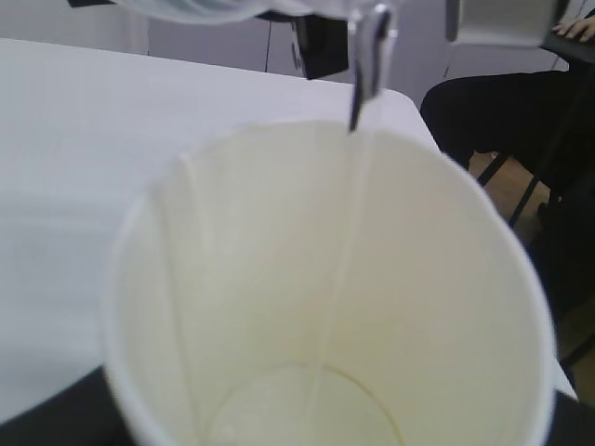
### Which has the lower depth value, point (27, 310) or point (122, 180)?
Point (27, 310).

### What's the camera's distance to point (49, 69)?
0.414 metres.

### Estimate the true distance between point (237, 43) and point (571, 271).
1.159 metres.

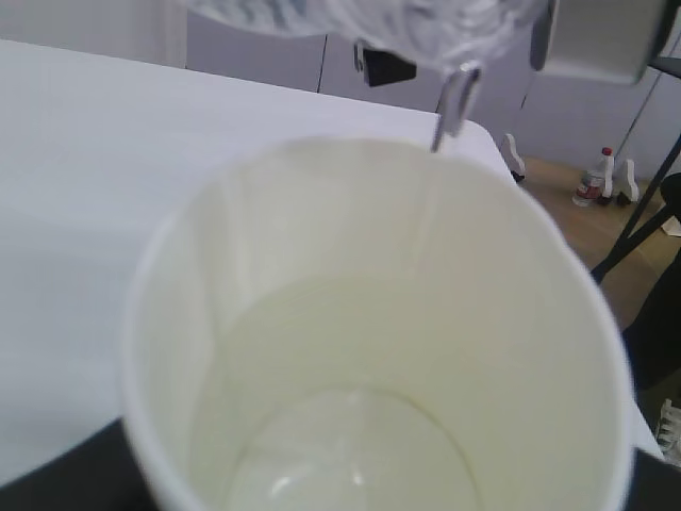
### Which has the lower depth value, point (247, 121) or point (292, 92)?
Point (247, 121).

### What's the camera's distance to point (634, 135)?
1.948 metres.

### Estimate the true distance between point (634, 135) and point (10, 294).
2.148 metres.

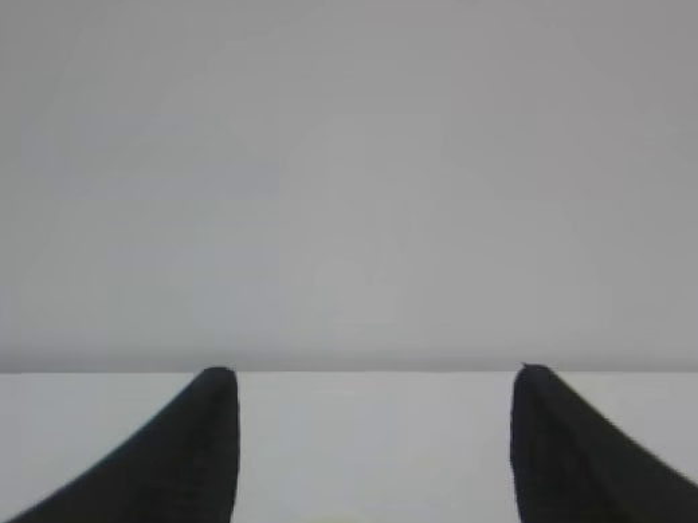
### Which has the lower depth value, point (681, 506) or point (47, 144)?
Point (681, 506).

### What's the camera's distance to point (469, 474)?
0.485 metres.

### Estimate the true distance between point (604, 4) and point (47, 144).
0.413 metres.

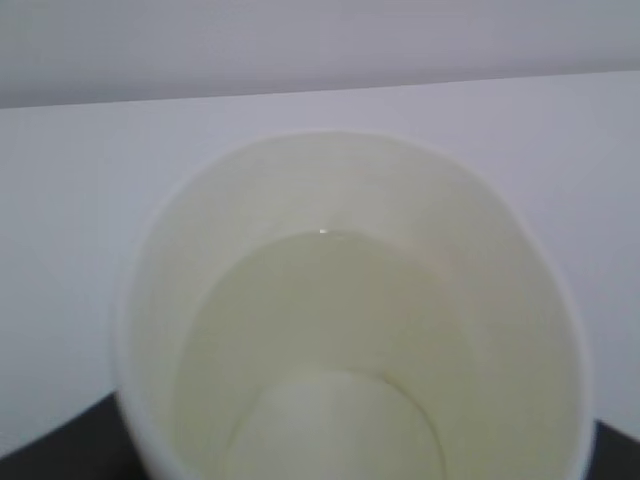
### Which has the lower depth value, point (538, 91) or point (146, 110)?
Point (146, 110).

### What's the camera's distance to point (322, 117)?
0.343 metres.

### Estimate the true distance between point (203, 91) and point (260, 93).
0.045 metres.

